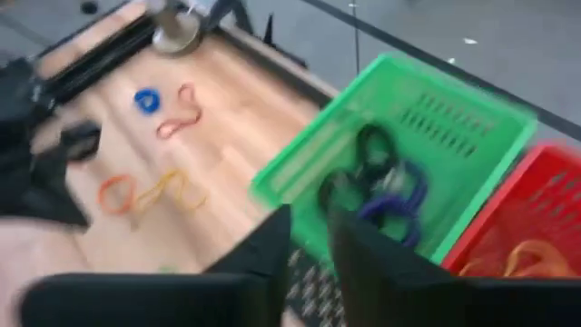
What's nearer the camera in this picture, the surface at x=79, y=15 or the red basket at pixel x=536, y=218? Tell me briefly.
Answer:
Going with the red basket at pixel x=536, y=218.
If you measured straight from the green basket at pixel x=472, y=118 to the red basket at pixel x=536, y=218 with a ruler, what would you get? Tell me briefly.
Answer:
7.9 centimetres or so.
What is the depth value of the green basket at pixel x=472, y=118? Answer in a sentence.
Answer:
It's 20.6 centimetres away.
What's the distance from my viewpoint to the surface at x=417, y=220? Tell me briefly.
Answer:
21.0 centimetres from the camera.
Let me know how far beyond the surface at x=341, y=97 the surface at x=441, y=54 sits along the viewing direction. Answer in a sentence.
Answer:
It's 131.0 centimetres deeper.
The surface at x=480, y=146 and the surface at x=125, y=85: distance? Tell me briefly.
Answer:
Somewhere around 57.7 centimetres.
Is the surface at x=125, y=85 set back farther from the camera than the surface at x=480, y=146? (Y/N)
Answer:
Y
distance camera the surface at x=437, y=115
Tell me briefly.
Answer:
22.5 centimetres.
